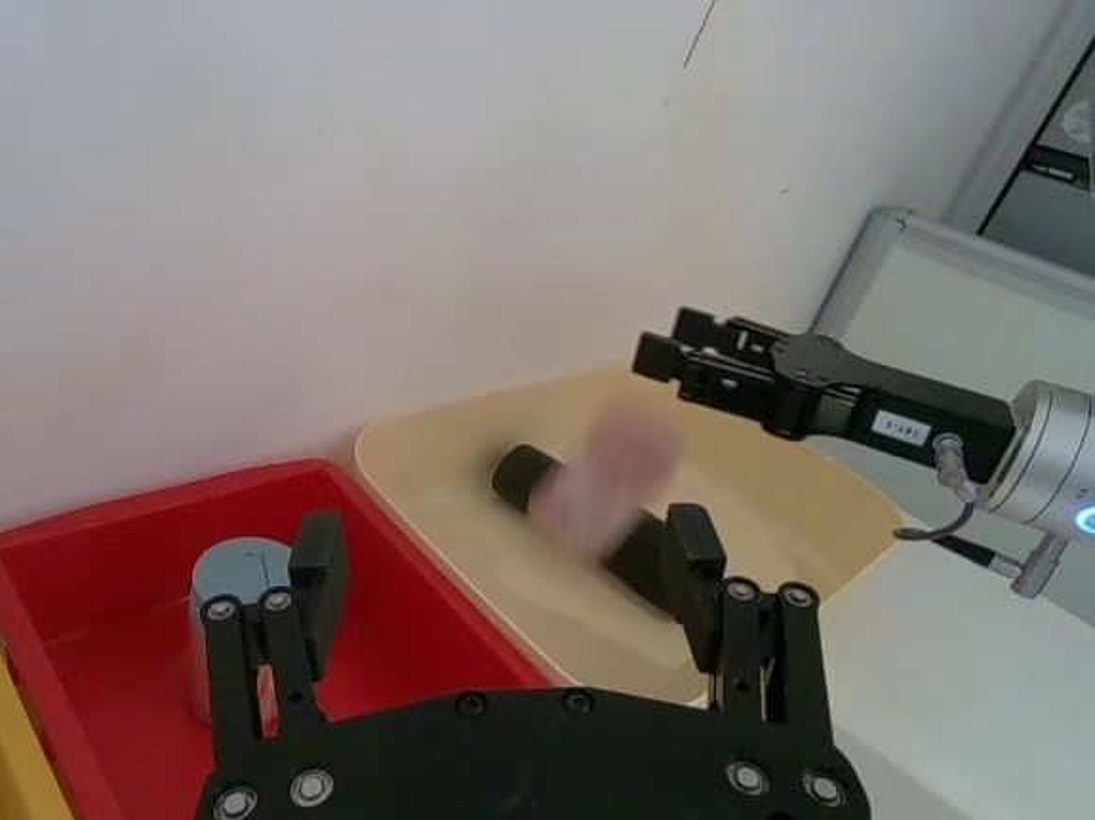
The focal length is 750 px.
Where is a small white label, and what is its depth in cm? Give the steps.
Pixel: (901, 427)
Edge pixels: (875, 420), (928, 437)
Apparent size = sqrt((928 - 875)^2 + (437 - 420)^2) = 56 px
Physical size: about 2.3 cm
Distance from the camera = focal length * physical size / apparent size = 750 * 2.3 / 56 = 30.8 cm
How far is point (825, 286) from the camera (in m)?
0.816
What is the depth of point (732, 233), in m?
0.623
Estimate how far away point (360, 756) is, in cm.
10.7
